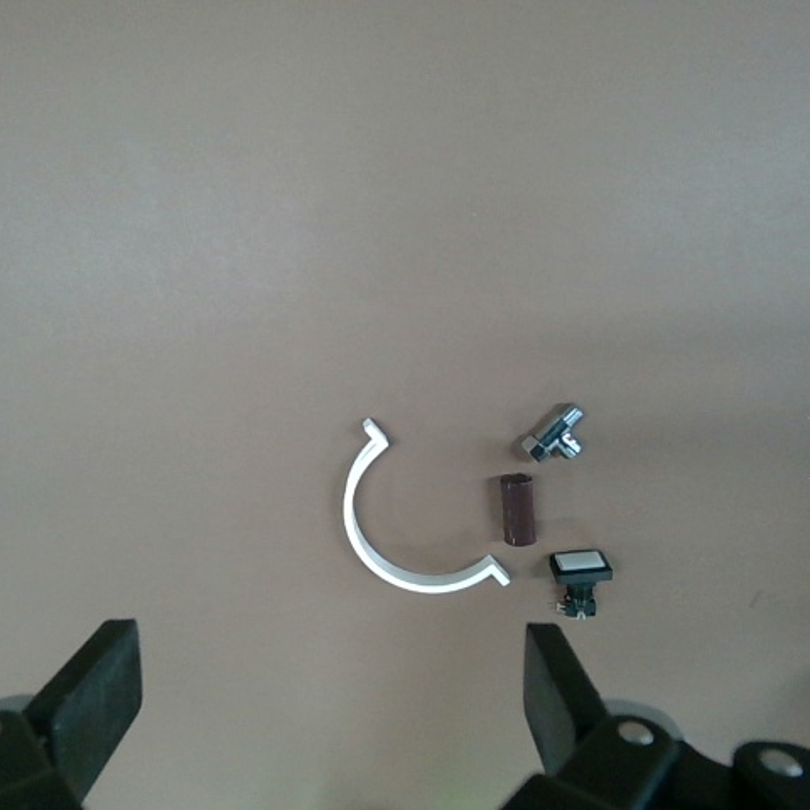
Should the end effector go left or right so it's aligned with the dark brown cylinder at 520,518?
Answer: Right
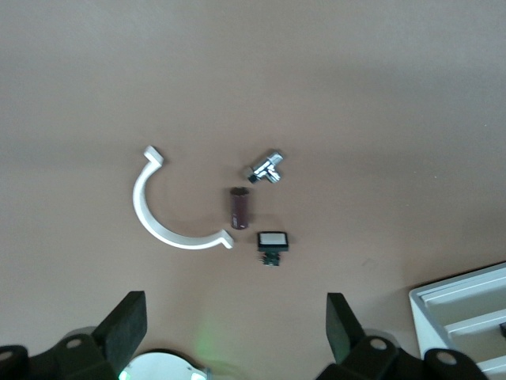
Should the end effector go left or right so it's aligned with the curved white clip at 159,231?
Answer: Left
